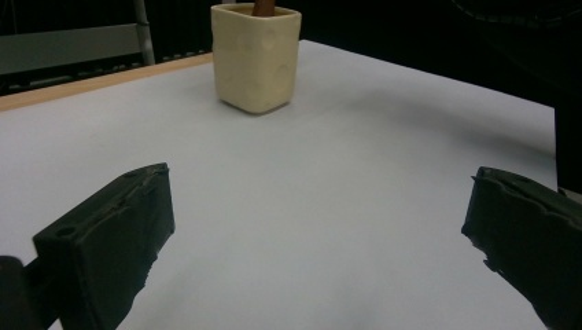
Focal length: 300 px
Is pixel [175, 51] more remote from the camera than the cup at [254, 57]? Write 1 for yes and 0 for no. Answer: 1
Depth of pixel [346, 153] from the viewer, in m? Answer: ~0.313 m
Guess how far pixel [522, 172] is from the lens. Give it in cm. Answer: ~31.6 cm
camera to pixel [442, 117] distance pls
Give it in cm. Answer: ~40.9 cm
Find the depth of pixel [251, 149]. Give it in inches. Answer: ~11.9 in
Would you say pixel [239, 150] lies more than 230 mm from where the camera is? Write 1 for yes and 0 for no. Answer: 1
